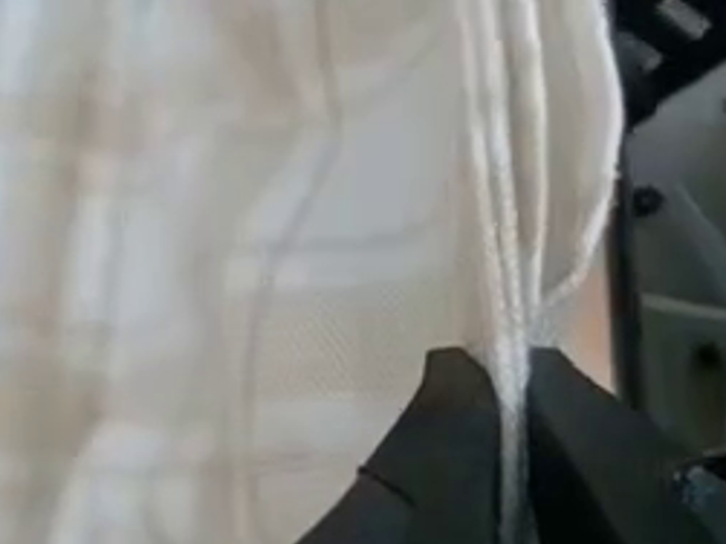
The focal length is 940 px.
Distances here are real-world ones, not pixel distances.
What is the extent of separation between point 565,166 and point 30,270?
5.96 inches

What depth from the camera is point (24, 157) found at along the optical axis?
23.5cm

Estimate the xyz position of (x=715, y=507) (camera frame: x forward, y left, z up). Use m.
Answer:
(0.067, -0.026, -0.017)

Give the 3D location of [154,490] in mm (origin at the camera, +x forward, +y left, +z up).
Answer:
(217, 47, -50)

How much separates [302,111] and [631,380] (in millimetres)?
167

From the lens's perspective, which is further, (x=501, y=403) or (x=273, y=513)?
(x=273, y=513)

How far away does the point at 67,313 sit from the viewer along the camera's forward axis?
227 millimetres

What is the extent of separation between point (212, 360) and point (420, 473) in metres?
0.158

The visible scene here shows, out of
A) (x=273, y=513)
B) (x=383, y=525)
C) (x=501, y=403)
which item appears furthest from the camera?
(x=273, y=513)

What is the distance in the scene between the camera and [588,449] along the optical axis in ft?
0.254

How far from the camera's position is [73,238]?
0.768 feet

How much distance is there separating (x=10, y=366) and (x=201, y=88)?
3.46 inches

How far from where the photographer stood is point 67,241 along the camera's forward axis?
23.3 centimetres

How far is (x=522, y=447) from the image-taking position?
0.285ft

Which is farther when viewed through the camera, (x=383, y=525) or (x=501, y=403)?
(x=501, y=403)

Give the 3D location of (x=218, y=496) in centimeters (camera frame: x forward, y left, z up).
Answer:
(21.7, 3.3, -5.1)

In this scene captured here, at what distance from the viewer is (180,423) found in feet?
0.732

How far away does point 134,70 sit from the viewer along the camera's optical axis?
256mm

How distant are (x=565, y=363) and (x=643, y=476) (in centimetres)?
2.8

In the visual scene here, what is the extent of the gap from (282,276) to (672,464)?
16.1 centimetres

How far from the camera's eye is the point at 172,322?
9.11 inches

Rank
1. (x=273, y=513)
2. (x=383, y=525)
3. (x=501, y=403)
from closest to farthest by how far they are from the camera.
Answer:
(x=383, y=525)
(x=501, y=403)
(x=273, y=513)
